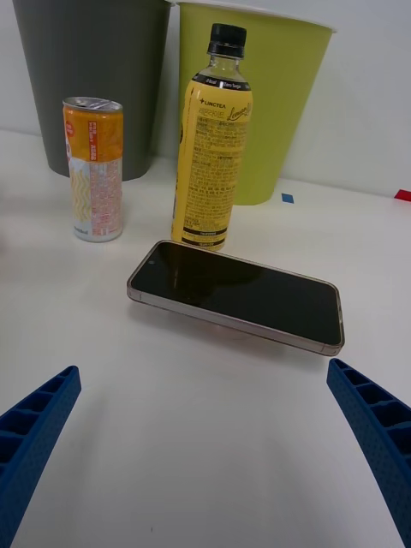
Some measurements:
[request] Please report the distance between the lens and the surface at (226,525).
[A] 0.167 meters
[B] 0.024 meters
[C] 0.046 meters
[D] 0.088 meters
[reply] A
[request] What is the distance between the camera and the surface at (322,209)?
[A] 0.376 meters
[B] 0.539 meters
[C] 0.263 meters
[D] 0.772 meters
[reply] B
[request] Estimate how far from the lens the surface at (275,202) is.
[A] 0.245 meters
[B] 0.530 meters
[reply] B
[request] I need the depth offset of the flat black smartphone at (236,294) relative to the surface at (340,470), please.
[A] 0.037 meters
[B] 0.062 meters
[reply] B
[request] How far is the surface at (52,195) beyond the black cap at (227,39) as seen from the camera?
[A] 0.165 meters
[B] 0.255 meters
[C] 0.396 meters
[reply] A
[request] Depth reading at the surface at (132,380)?
[A] 0.433 meters
[B] 0.227 meters
[reply] B
[request] How far is the surface at (157,504) from where the picture was taken?
[A] 0.080 meters
[B] 0.247 meters
[C] 0.117 meters
[D] 0.170 meters
[reply] D
[request] In three-dimensional space, how far apart are the flat black smartphone at (236,294) and the black cap at (227,39)?
[A] 0.136 meters
[B] 0.207 meters
[C] 0.314 meters
[reply] B
